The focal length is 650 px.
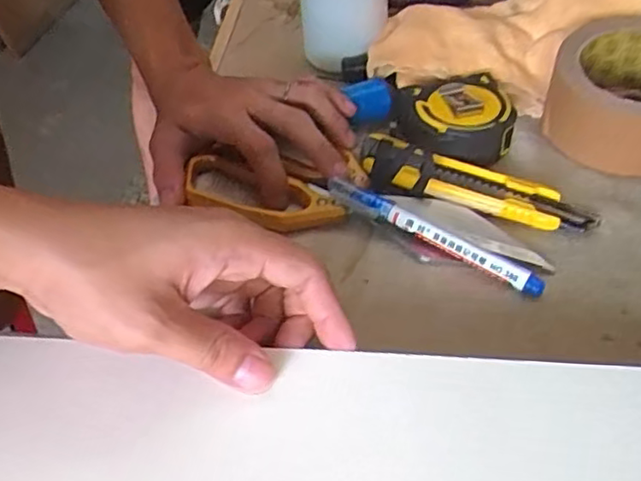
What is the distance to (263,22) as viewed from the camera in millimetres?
614

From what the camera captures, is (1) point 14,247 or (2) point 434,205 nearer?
(1) point 14,247

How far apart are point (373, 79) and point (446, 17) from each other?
0.280ft

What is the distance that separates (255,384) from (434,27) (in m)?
0.321

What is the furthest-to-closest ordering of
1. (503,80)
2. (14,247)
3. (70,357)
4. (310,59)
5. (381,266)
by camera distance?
(310,59) → (503,80) → (381,266) → (70,357) → (14,247)

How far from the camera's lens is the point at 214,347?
0.271 meters

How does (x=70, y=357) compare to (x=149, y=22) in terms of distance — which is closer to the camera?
(x=70, y=357)

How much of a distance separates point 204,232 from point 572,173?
269 millimetres

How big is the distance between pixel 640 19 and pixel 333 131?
0.755 feet

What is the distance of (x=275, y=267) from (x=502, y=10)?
35.2 cm

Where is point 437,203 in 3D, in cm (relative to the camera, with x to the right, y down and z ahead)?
(7.1, -2.2, 39.7)

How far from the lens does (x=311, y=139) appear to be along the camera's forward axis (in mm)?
401

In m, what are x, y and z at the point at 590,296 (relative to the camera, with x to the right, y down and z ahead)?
(0.142, 0.029, 0.346)

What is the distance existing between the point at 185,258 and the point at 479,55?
30.1 centimetres

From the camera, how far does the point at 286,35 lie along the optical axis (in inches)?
23.06

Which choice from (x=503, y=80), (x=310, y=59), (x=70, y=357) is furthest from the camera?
(x=310, y=59)

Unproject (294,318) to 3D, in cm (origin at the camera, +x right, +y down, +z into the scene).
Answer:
(-1.2, 3.6, 30.4)

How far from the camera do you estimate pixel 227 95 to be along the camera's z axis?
0.431 m

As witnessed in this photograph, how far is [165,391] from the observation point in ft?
0.937

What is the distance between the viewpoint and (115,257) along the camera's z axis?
249 millimetres

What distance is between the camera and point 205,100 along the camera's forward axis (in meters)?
0.429

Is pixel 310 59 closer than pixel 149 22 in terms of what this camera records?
No

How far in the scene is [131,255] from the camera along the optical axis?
25.0cm
